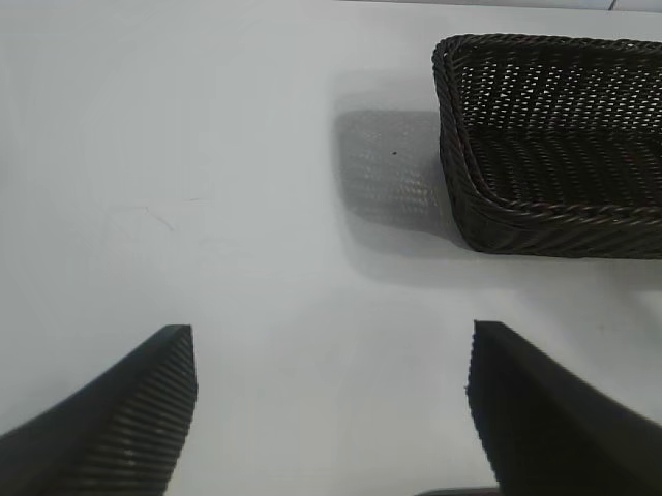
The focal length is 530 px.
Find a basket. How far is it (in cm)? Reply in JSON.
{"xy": [550, 142], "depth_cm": 50.9}
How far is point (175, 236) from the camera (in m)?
0.426
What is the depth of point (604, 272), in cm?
44.1
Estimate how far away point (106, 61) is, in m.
0.549
